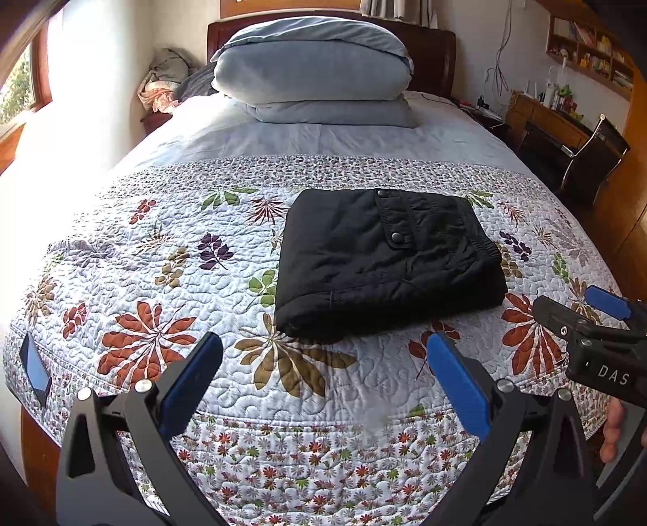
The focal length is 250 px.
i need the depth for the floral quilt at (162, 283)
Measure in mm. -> 355 mm
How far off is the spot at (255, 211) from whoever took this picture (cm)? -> 49.9 cm
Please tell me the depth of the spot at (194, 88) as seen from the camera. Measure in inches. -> 46.4 in
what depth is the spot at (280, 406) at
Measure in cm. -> 24.9 cm
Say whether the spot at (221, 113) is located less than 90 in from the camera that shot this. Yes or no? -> Yes
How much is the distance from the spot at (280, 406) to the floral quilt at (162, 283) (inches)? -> 11.0 in
